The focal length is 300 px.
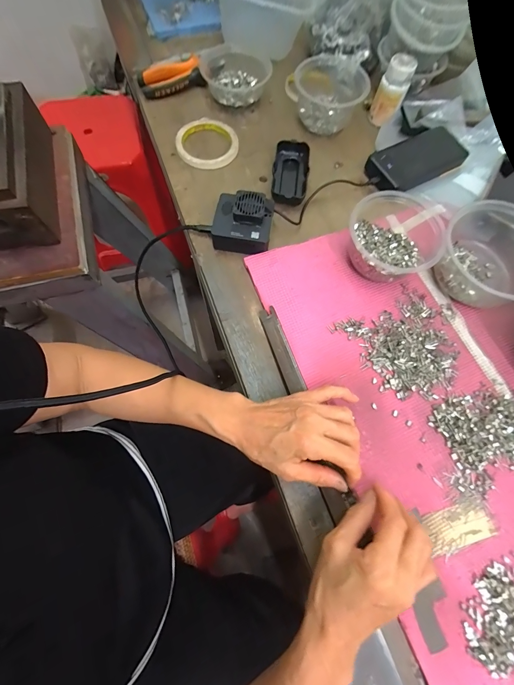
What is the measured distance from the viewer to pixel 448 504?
31.8 centimetres

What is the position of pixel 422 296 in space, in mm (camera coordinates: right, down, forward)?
(222, -62, 399)

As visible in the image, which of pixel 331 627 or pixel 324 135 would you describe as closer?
pixel 331 627

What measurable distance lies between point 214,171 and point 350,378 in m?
0.37

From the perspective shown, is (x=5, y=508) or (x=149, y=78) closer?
(x=5, y=508)

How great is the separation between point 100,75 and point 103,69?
0.140 ft

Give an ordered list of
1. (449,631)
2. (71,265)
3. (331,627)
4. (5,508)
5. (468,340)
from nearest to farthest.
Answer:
(5,508) → (331,627) → (449,631) → (468,340) → (71,265)

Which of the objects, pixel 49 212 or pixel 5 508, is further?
pixel 49 212

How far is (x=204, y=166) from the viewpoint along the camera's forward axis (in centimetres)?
45.9

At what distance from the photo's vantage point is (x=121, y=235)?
0.78 m

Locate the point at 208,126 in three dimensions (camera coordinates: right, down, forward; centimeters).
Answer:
(-7.9, -34.9, 48.2)

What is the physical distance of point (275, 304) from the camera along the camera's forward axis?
38.3 centimetres

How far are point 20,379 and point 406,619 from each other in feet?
1.38

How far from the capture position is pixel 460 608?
287mm

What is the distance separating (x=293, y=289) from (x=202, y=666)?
54.2 cm

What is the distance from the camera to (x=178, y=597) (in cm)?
46.7

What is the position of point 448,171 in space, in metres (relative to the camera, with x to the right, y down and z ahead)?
(0.307, -0.274, 0.477)

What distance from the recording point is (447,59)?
1.562 ft

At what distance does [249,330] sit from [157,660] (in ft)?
1.55

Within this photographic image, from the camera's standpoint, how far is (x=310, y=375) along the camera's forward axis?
14.06 inches

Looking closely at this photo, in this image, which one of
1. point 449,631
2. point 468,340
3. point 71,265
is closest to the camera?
point 449,631

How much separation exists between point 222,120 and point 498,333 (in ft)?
1.72

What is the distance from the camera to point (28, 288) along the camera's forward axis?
0.45m
